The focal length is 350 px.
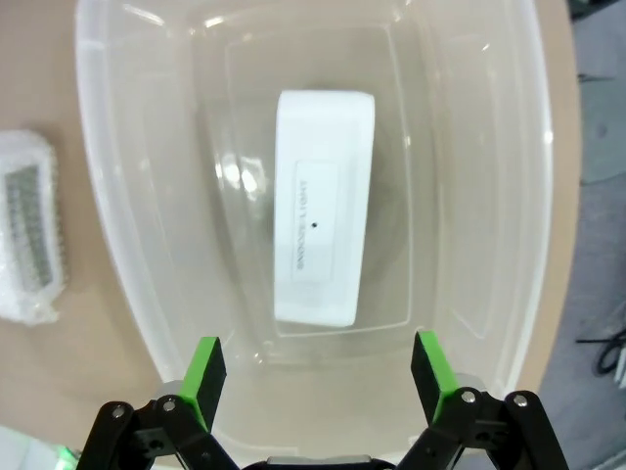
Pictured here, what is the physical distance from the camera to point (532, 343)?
29.4 centimetres

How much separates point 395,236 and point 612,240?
157.6 cm

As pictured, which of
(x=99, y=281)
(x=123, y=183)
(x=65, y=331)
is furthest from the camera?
(x=65, y=331)

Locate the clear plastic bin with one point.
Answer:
(127, 255)

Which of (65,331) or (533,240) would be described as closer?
(533,240)

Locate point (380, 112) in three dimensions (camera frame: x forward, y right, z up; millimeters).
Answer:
(228, 45, 88)

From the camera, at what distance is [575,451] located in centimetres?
173.4

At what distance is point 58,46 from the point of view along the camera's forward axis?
20.5 centimetres

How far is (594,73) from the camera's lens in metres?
0.913

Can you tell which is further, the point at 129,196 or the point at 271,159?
the point at 271,159

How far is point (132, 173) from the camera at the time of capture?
16.4cm

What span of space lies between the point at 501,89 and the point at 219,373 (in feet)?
0.633

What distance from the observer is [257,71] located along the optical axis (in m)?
0.219

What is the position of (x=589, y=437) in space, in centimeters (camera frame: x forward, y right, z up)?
(169.1, 196.6, -138.5)

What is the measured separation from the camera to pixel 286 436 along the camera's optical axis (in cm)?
34.4

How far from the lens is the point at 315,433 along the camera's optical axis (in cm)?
34.0

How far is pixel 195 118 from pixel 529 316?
24.8 centimetres

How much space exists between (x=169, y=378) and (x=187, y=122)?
0.555ft

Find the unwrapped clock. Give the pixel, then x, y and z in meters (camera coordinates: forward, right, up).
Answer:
(321, 231), at (0.184, 0.004, 0.006)
